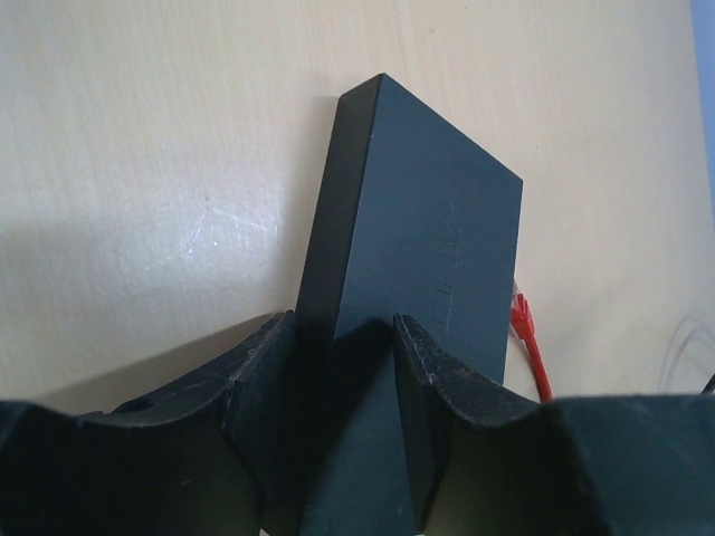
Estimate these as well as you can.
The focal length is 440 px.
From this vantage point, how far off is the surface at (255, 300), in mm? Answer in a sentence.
From where the picture was taken, the surface at (255, 300) is about 145 mm away.

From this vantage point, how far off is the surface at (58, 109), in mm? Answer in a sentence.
From where the picture was taken, the surface at (58, 109) is about 111 mm away.

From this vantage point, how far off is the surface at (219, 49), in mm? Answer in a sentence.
From where the picture was taken, the surface at (219, 49) is about 140 mm away.

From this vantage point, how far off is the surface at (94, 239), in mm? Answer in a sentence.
From where the picture was taken, the surface at (94, 239) is about 115 mm away.

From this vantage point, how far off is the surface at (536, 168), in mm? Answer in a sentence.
From where the picture was taken, the surface at (536, 168) is about 275 mm away.

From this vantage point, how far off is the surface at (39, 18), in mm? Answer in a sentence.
From where the picture was taken, the surface at (39, 18) is about 109 mm away.

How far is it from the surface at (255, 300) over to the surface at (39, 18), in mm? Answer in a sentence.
The distance separating the surface at (255, 300) and the surface at (39, 18) is roughly 93 mm.

